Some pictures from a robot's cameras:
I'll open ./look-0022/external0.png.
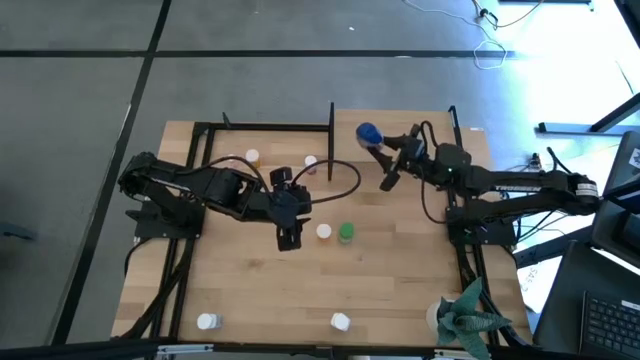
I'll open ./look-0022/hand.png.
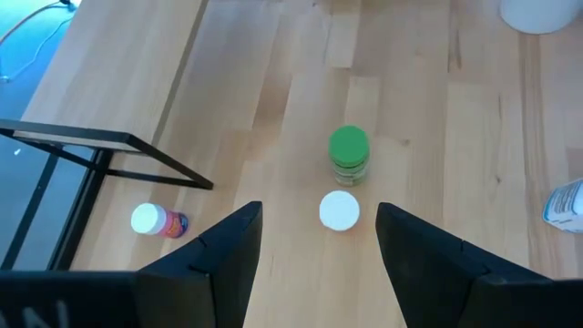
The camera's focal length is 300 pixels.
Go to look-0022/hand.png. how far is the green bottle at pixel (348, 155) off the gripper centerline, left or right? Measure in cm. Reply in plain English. Measured sideways from the fingers, the position of the green bottle at pixel (348, 155) is 4.9 cm to the right.
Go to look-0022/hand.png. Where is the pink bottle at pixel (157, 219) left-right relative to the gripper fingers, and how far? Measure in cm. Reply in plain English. In the left-right direction, the pink bottle at pixel (157, 219) is displaced from the claw by 18.1 cm to the left.
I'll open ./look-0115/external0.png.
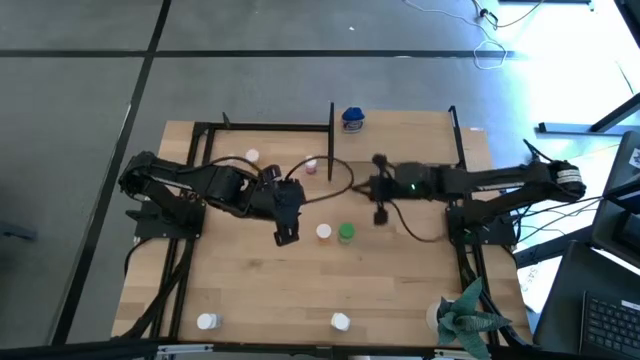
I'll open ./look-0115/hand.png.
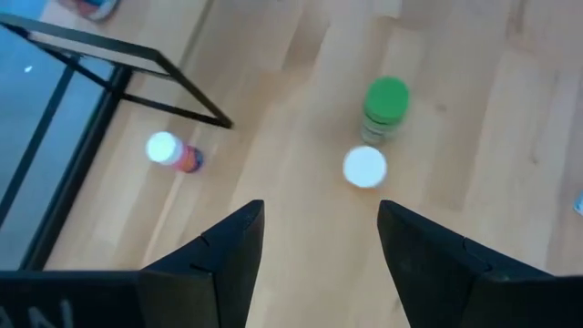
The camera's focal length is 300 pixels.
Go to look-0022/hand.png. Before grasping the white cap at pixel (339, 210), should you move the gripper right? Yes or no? yes
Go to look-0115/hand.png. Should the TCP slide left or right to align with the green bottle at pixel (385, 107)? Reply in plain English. To bring the tool in line with the green bottle at pixel (385, 107), nudge it right.
